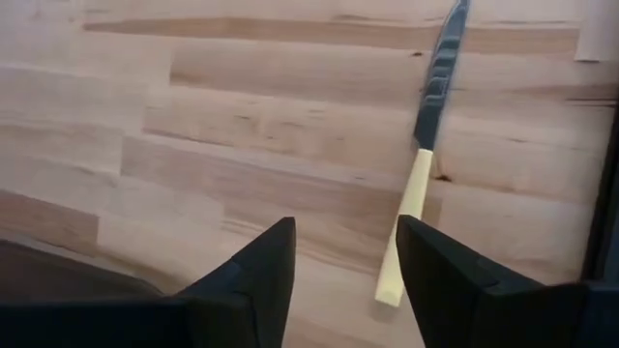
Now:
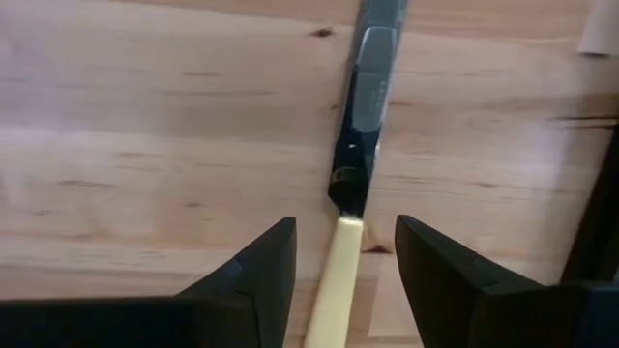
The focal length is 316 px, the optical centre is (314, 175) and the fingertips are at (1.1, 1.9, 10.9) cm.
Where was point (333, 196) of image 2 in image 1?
[416, 137]
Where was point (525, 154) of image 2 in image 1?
[546, 121]
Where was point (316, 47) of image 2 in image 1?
[414, 61]
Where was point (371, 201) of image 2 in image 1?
[439, 144]
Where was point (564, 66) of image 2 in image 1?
[566, 67]
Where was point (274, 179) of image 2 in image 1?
[383, 127]
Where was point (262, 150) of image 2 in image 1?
[379, 111]
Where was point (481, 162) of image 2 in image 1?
[514, 126]
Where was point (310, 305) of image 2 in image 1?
[395, 211]
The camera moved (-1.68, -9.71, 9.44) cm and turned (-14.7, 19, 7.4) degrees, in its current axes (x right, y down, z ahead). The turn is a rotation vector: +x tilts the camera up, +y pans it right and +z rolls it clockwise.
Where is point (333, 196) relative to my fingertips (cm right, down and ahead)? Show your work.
Match in image 1: (416, 137)
Lens distortion: small
Without the rotation = (416, 137) rotated by (14.7, -19, -7.4) degrees = (300, 47)
Shift in y = 47 - 196 = -149 px
Pixels from centre = 47 - 175 = -128 px
Depth = (focal length * move down - pixels from centre * move ahead) / shift = (316 * (-9.71) - (-128) * 9.44) / (-149) = (-3068.36 - (-1208.32)) / (-149) = -1860.04 / (-149) = 12.5 cm
Right of the camera = (x - centre x) * depth / focal length = (333 - 314) * 12.5 / 316 = 0.8 cm
Down from the camera = (y - centre y) * depth / focal length = (196 - 175) * 12.5 / 316 = 0.8 cm
Offset = (right, down, depth) - fingertips = (0.8, 0.8, 12.5) - (1.1, 1.9, 10.9) = (-0.3, -1.1, 1.6) cm
Would closing now pinch that exact spot? no
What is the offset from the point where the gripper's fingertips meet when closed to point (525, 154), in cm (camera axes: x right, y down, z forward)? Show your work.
Match in image 1: (546, 121)
Lens distortion: small
Without the rotation = (546, 121) rotated by (14.7, -19, -7.4) degrees = (412, 26)
Shift in y = 26 - 154 = -128 px
Pixels from centre = 26 - 175 = -149 px
Depth = (focal length * move down - pixels from centre * move ahead) / shift = (316 * (-9.71) - (-149) * 9.44) / (-128) = (-3068.36 - (-1406.56)) / (-128) = -1661.8 / (-128) = 13.0 cm
Right of the camera = (x - centre x) * depth / focal length = (525 - 314) * 13.0 / 316 = 8.7 cm
Down from the camera = (y - centre y) * depth / focal length = (154 - 175) * 13.0 / 316 = -0.9 cm
Offset = (right, down, depth) - fingertips = (8.7, -0.9, 13.0) - (1.1, 1.9, 10.9) = (7.6, -2.8, 2.1) cm
Would closing now pinch that exact spot? no
